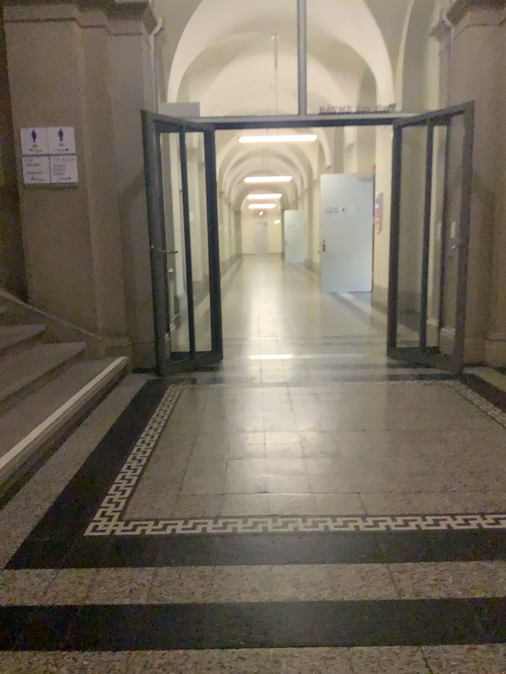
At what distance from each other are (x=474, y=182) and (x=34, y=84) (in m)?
3.68

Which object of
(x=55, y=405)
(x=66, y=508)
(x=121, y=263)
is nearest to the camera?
(x=66, y=508)

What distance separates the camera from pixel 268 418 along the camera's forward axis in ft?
11.5

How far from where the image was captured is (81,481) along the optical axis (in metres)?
2.63

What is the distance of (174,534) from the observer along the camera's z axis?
2137 mm

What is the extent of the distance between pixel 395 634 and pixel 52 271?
152 inches

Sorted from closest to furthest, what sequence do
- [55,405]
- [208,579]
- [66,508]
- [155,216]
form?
[208,579]
[66,508]
[55,405]
[155,216]

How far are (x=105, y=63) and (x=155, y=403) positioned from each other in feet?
9.17

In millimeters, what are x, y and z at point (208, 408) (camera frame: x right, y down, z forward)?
(-293, 526, 3738)

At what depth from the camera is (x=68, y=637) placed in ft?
5.18

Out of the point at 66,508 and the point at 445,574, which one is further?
the point at 66,508

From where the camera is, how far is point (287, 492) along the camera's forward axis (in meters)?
2.48

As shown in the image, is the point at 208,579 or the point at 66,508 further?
the point at 66,508

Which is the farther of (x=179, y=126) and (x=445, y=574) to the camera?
(x=179, y=126)

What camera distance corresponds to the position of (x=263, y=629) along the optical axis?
1606mm

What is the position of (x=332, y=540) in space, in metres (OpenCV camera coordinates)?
(0.30, 0.78, 2.07)

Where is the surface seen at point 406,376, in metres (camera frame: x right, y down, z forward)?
(1.22, 0.37, 4.44)

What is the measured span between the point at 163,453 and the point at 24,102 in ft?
10.3

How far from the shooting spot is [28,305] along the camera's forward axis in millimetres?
4641

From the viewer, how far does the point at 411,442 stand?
120 inches

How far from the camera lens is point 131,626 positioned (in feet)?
5.31

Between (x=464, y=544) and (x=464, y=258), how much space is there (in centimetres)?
312

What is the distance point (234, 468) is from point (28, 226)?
9.59 ft
